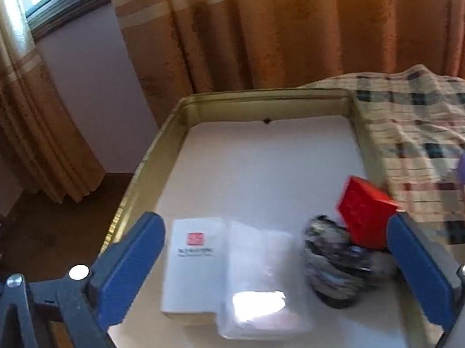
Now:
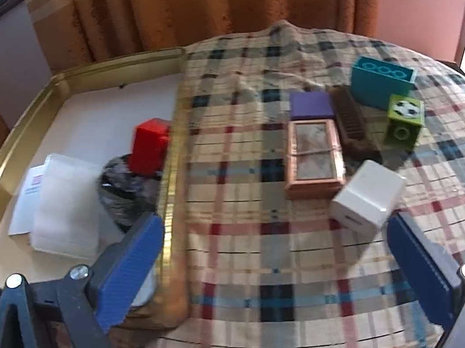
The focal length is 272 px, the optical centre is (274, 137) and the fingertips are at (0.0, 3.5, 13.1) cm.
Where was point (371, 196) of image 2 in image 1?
out of view
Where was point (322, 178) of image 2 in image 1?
out of view
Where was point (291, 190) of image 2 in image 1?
out of view
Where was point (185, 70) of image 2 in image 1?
[361, 117]
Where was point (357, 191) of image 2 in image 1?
out of view
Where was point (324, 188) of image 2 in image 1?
out of view
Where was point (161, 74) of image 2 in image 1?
[317, 113]
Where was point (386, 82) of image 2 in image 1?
out of view
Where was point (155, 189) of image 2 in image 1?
[389, 264]
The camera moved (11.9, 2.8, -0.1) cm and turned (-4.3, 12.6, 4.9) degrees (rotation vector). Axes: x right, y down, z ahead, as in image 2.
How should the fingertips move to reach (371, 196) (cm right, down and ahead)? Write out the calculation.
In image 1: out of view, so can't triangulate
Depth ≈ 16.8 cm
Right of the camera ≈ 6.3 cm
Down from the camera ≈ 3.9 cm
Offset = (right, down, depth) − fingertips = (6.3, 3.9, 16.8) − (0.0, 3.5, 13.1) = (6.3, 0.4, 3.7) cm
Between the fingers? no
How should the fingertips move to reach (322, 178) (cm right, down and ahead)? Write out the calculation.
In image 1: out of view, so can't triangulate
Depth ≈ 18.9 cm
Right of the camera = (x − centre x) × depth / focal length = (322 − 274) × 18.9 / 272 = 3.3 cm
Down from the camera = (y − centre y) × depth / focal length = (178 − 137) × 18.9 / 272 = 2.8 cm
Offset = (right, down, depth) − fingertips = (3.3, 2.8, 18.9) − (0.0, 3.5, 13.1) = (3.3, -0.7, 5.8) cm
Between the fingers? no
